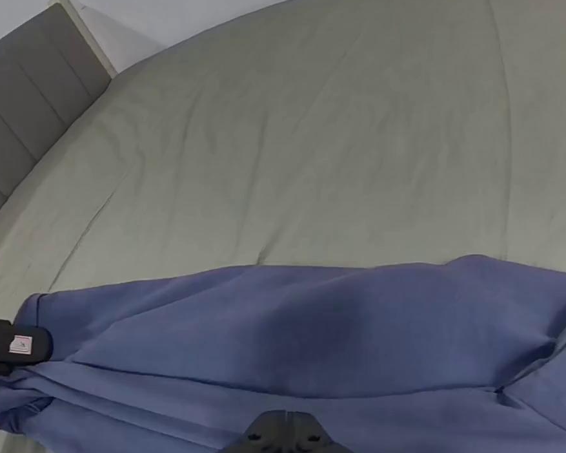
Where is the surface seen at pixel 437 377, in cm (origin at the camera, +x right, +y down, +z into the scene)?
(7.8, 7.4, 16.3)

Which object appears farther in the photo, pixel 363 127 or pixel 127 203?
pixel 127 203

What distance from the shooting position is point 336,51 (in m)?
0.52

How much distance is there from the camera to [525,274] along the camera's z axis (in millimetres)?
180

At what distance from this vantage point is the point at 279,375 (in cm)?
20.0

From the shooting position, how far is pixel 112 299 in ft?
0.95

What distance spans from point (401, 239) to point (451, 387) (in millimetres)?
114

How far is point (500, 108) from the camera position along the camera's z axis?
0.31 m

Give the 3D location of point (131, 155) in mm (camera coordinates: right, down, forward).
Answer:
(-235, -114, 538)

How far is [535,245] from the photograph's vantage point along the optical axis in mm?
205

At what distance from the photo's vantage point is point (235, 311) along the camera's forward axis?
0.23 m

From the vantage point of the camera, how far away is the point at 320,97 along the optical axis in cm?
43.2

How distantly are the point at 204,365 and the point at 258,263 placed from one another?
9.2 cm

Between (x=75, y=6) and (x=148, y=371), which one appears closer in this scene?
(x=148, y=371)

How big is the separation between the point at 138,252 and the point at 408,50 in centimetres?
42.3

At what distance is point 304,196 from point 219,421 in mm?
194

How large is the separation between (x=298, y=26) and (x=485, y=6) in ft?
1.20

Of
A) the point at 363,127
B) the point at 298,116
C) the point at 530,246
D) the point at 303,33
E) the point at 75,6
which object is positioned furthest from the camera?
the point at 75,6

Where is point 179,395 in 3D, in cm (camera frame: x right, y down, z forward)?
(-6.7, 10.7, 21.2)

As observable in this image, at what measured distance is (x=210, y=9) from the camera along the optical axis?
1018 mm

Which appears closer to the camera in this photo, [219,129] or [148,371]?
[148,371]

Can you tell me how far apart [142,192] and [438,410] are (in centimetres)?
40.1

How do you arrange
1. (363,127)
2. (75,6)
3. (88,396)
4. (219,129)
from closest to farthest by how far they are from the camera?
(88,396), (363,127), (219,129), (75,6)
